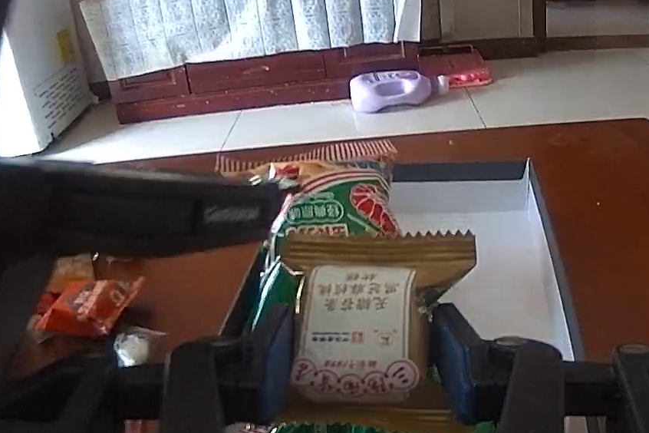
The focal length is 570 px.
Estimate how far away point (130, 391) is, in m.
0.08
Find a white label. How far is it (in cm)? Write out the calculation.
Position in the image: (353, 344)
Edges: (299, 333), (409, 333)
Size in the image = 409 - 299 = 110 px
Physical size ≈ 2.3 cm
Distance = focal length · physical size / size in the image = 570 · 2.3 / 110 = 11.9 cm
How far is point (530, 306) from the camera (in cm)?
31.0
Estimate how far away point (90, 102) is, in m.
2.31
